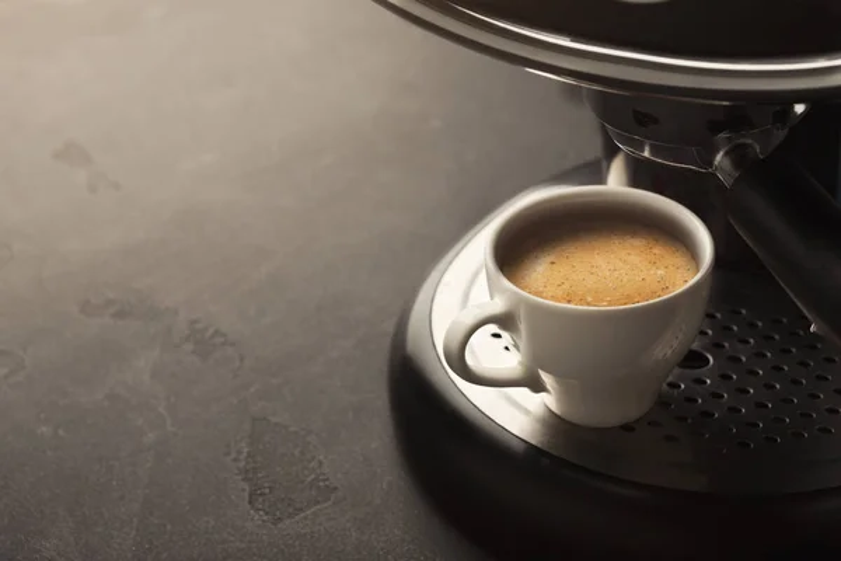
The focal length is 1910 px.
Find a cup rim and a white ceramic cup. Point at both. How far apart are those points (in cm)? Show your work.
Cup rim: pixel (600, 191), depth ~ 57.0 cm
White ceramic cup: pixel (589, 337), depth ~ 52.5 cm
Gap across the image ~ 4.3 cm
Depth gap = 57.0 - 52.5 = 4.5 cm
Total distance = sqrt(gap across the image**2 + depth gap**2) = sqrt(4.3**2 + 4.5**2) = 6.2 cm
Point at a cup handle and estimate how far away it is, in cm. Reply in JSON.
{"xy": [478, 370], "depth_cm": 55.1}
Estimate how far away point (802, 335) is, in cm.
58.3
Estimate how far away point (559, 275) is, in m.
0.553
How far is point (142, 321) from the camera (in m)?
0.638
